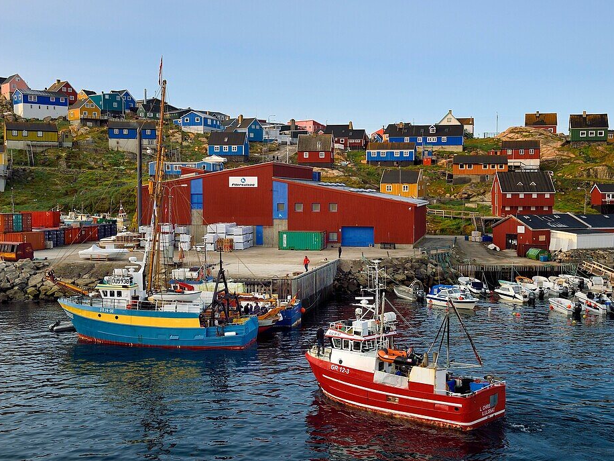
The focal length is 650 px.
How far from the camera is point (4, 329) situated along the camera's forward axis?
156 ft

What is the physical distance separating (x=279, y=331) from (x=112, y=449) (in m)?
21.9

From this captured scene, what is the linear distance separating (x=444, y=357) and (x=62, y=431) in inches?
838

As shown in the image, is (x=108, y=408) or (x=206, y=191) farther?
(x=206, y=191)

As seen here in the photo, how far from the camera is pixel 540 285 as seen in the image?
199ft

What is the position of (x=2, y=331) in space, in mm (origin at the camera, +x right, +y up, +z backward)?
(-21559, -7176, -46956)

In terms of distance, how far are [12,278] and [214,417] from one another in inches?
1514

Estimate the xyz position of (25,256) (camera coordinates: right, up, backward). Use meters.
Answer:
(-28.48, -2.65, -67.02)

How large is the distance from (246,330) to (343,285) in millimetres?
21442

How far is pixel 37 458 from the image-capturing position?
26.3 m

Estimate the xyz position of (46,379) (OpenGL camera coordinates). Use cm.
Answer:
(-1438, -823, -3653)

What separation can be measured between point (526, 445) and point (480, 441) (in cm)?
184

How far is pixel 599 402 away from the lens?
102 ft

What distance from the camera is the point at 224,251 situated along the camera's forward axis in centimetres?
7216

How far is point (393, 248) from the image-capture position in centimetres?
7375

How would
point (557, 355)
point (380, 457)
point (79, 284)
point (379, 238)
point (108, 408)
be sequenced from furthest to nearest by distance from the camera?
point (379, 238) → point (79, 284) → point (557, 355) → point (108, 408) → point (380, 457)

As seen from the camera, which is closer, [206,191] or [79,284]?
[79,284]

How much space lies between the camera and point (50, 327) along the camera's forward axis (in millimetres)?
47757

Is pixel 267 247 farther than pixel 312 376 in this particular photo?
Yes

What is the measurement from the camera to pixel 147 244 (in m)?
46.4

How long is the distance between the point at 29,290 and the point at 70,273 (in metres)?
4.42

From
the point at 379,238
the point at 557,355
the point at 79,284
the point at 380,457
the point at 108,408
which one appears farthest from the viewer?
the point at 379,238

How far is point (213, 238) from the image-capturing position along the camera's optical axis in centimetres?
7209
